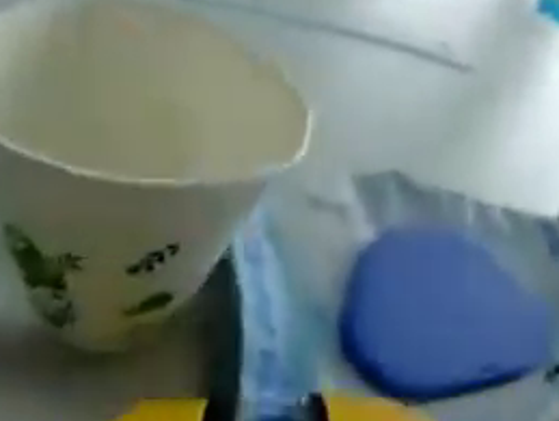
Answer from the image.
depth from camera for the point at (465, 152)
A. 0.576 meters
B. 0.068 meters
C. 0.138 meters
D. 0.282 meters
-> D.
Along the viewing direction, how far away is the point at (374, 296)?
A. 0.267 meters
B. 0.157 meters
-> B.
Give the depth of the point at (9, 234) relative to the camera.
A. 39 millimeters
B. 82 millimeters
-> B.
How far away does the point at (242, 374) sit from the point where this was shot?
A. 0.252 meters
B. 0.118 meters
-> B.
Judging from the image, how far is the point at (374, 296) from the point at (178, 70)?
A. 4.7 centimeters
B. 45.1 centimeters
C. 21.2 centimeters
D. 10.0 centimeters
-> D.
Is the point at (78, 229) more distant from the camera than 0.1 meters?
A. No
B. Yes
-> A.
